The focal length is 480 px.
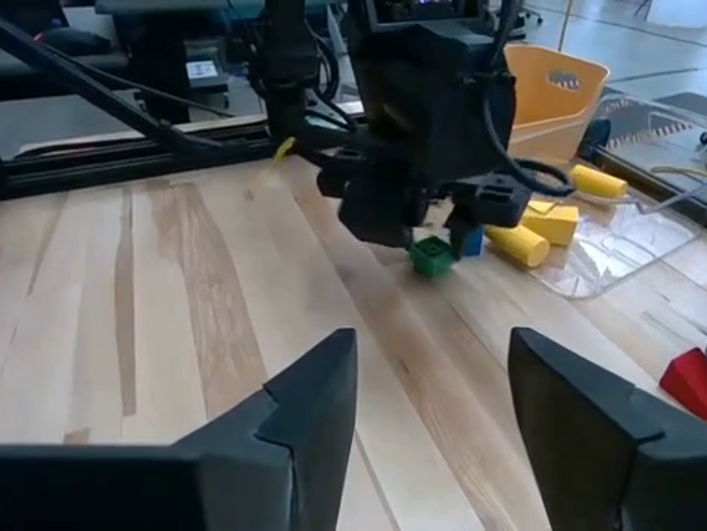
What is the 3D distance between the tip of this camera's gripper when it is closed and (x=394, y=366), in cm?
26.4

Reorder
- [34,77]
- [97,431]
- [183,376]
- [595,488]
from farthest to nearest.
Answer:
[34,77]
[183,376]
[97,431]
[595,488]

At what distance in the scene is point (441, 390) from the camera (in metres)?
0.345

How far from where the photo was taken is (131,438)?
0.322 metres

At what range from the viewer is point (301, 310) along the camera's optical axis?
1.372 ft

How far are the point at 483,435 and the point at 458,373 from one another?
0.054 m

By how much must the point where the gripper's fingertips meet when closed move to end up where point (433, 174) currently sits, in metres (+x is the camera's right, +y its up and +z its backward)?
(0.029, 0.071, -0.168)

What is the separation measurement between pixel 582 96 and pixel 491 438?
1.585 ft

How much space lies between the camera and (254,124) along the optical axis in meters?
0.738

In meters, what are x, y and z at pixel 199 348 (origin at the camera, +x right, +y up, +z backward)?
(-0.121, -0.066, -0.387)

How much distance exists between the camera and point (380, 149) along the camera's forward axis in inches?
13.46

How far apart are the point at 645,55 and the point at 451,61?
5.265 meters

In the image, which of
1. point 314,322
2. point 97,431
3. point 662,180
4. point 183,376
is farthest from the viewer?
point 662,180

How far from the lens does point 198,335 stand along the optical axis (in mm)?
399

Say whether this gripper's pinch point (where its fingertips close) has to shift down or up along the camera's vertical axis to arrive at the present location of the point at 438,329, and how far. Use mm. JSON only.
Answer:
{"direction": "down", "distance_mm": 35}

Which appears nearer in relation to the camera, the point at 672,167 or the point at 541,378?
the point at 541,378

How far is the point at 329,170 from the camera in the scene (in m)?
0.415

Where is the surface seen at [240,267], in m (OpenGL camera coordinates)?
(-0.108, -0.002, -0.470)

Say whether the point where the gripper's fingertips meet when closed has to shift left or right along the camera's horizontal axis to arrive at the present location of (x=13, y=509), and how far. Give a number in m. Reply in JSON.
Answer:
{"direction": "left", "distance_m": 0.045}

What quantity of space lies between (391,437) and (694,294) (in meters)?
0.318

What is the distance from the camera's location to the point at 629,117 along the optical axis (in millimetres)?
610

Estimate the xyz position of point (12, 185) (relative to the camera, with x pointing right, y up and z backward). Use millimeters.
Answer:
(-402, 95, -590)

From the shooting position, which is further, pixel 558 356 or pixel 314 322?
pixel 314 322

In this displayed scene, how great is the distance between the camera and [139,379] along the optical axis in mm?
362

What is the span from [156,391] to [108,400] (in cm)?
3.3

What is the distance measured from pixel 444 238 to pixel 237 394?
0.265m

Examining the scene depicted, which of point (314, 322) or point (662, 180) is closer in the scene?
point (314, 322)
